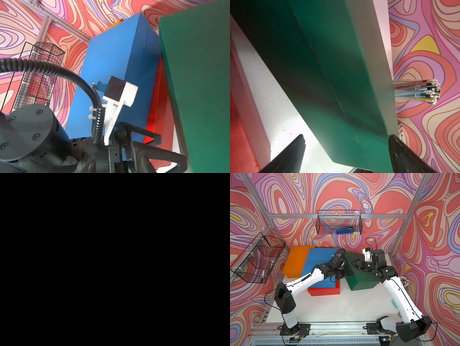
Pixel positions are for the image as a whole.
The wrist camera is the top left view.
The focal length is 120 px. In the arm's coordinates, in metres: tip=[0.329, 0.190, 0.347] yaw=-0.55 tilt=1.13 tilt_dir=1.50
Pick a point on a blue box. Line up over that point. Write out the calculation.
Blue box: at (110, 58)
Spot straight below the gripper: (169, 162)
Offset right in the picture ~ -0.132 m
Offset up in the picture ~ 0.236 m
Picture right, in the arm's axes = (cos(yaw), sin(yaw)) = (cos(-0.55), sin(-0.55)) = (0.853, -0.523)
Picture up, in the arm's axes = (-sin(yaw), cos(yaw)) = (0.523, 0.853)
Move = offset right * picture right + offset up * picture up = -0.132 * (0.853, -0.523) + 0.236 * (0.523, 0.853) = (0.011, 0.270) m
Target = tip + move = (0.329, 0.190) + (0.011, 0.270) = (0.340, 0.460) m
Length of the move = sqrt(0.011**2 + 0.270**2) = 0.270 m
Lined up to begin with (within 0.02 m)? 0.270 >= 0.02, so no
